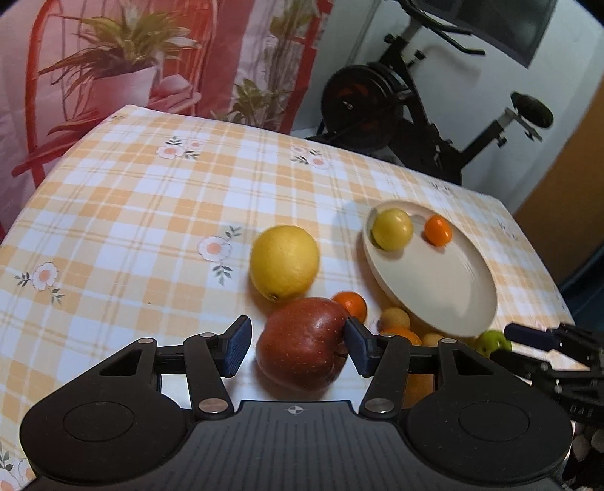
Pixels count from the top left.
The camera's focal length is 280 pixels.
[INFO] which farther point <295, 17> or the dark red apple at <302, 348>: point <295, 17>
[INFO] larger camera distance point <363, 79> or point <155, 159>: point <363, 79>
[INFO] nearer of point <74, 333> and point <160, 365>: point <160, 365>
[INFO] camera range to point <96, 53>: 287 millimetres
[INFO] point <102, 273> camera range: 200 millimetres
